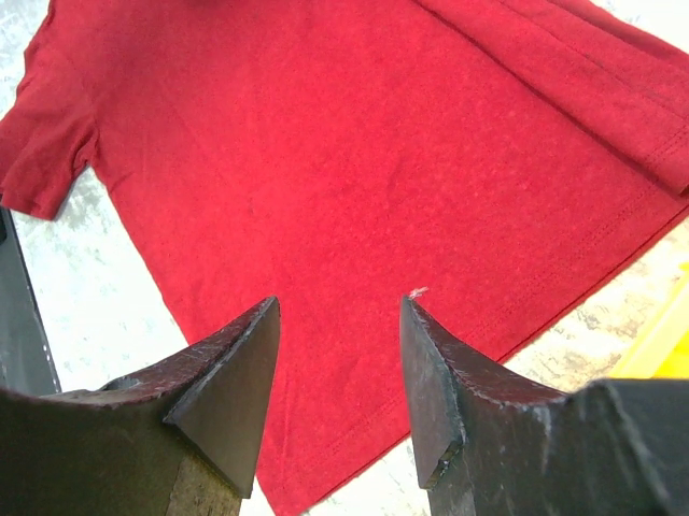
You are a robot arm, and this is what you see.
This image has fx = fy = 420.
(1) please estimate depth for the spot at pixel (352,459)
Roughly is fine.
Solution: about 29cm
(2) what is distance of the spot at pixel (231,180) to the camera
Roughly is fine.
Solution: about 37cm
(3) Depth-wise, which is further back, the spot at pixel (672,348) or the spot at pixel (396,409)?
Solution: the spot at pixel (396,409)
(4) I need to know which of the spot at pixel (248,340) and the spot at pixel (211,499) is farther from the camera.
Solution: the spot at pixel (248,340)
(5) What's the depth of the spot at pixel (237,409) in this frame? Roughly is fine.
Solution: about 10cm
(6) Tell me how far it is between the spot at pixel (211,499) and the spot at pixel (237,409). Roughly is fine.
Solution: about 2cm
